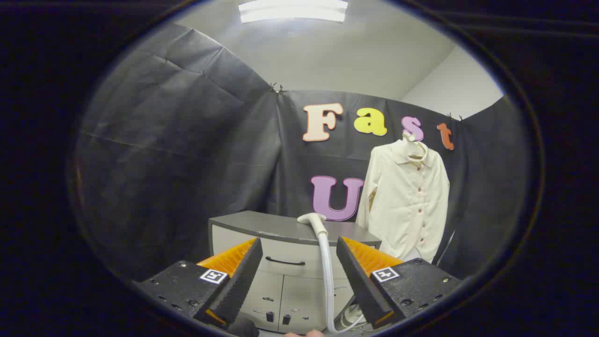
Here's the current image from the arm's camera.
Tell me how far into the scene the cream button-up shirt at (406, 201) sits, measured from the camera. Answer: 18.3 inches
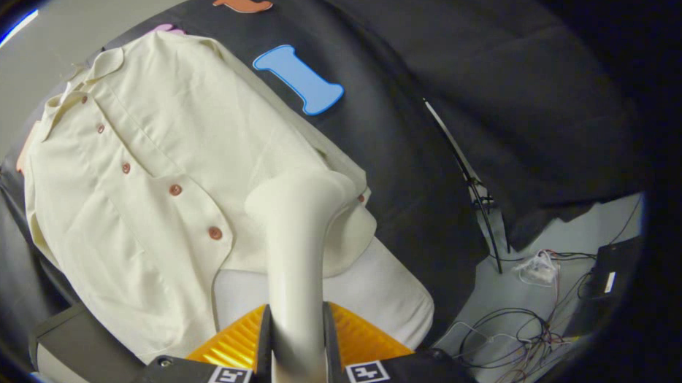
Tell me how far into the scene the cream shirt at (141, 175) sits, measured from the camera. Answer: 8.0 inches
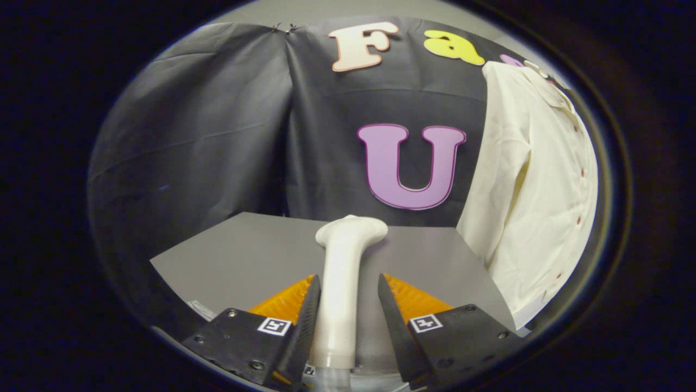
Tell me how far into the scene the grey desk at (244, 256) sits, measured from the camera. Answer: 8.8 inches
